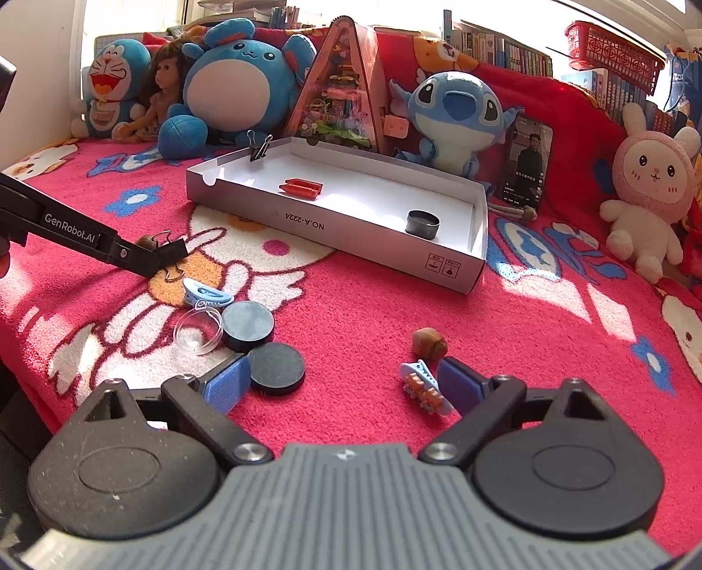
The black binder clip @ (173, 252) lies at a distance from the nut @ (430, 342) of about 19 centimeters.
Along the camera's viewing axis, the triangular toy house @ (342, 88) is 45 centimeters out.
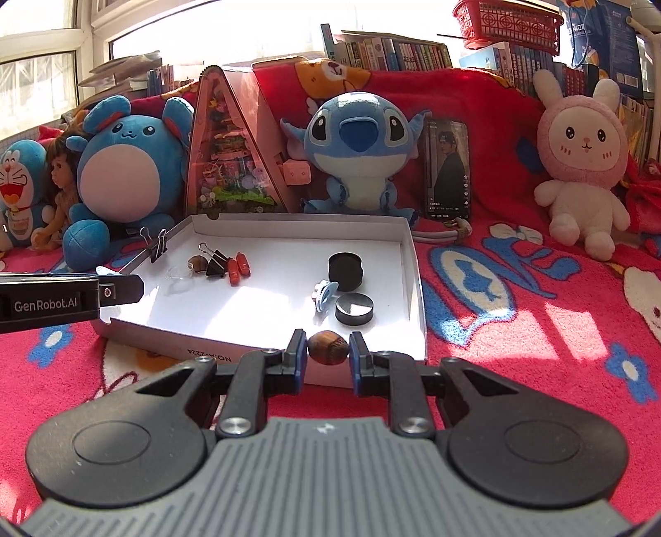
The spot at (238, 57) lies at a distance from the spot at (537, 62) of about 66 centimeters.
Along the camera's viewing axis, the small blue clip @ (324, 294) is 28 centimeters out.
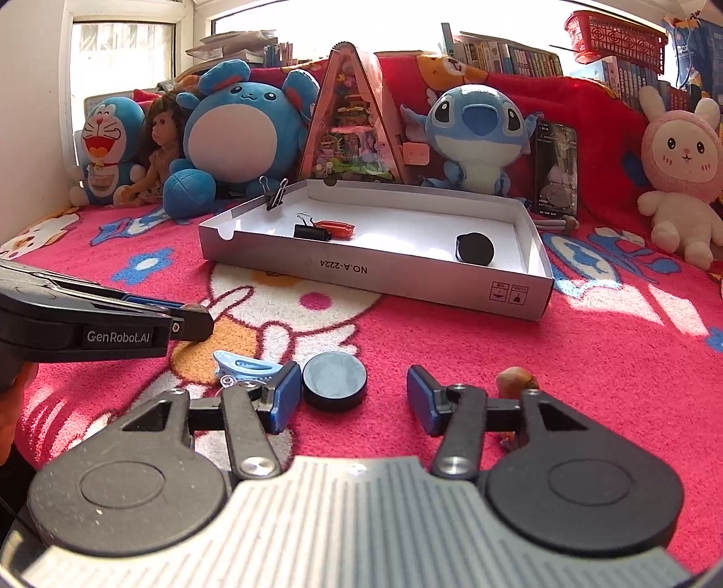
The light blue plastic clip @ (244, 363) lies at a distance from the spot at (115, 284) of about 20 centimeters.
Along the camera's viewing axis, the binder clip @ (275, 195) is 39 centimeters out.
